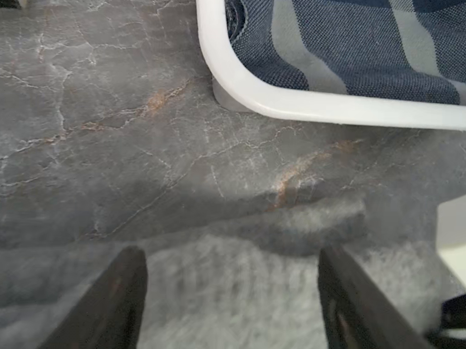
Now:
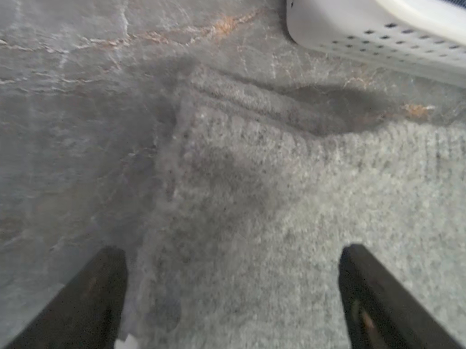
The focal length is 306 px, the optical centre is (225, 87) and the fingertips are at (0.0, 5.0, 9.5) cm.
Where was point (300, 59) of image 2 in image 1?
[231, 119]
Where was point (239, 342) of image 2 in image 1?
out of view
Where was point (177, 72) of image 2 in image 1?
[114, 155]
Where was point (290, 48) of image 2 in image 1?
[221, 111]
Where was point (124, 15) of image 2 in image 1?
[59, 111]
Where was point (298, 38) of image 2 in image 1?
[224, 104]
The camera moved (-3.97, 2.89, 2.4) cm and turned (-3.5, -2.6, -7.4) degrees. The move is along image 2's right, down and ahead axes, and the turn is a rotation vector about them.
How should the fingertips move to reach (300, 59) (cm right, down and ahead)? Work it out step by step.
In image 1: (231, 119)
Lens distortion: small
Corrected for the turn = (231, 119) rotated by (3.5, 2.6, 7.4) degrees = (242, 102)
Shift in x = 242 - 300 = -58 px
Pixels from centre = 242 - 225 = 17 px
Depth = (focal length * move right - pixels from centre * move ahead) / shift = (306 * (-3.97) - 17 * 2.4) / (-58) = (-1214.82 - 40.8) / (-58) = -1255.62 / (-58) = 21.6 cm
Right of the camera = (x - centre x) * depth / focal length = (300 - 225) * 21.6 / 306 = 5.3 cm
Down from the camera = (y - centre y) * depth / focal length = (59 - 87) * 21.6 / 306 = -2.0 cm
Offset = (right, down, depth) - fingertips = (5.3, -2.0, 21.6) - (0.0, 5.0, 9.5) = (5.3, -7.0, 12.1) cm
Between the fingers? no
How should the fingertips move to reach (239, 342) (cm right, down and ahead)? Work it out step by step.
In image 1: out of view, so can't triangulate
Estimated depth ~ 14.9 cm
Right of the camera ~ 0.7 cm
Down from the camera ~ 11.7 cm
Offset = (right, down, depth) - fingertips = (0.7, 11.7, 14.9) - (0.0, 5.0, 9.5) = (0.7, 6.7, 5.4) cm
Between the fingers? no
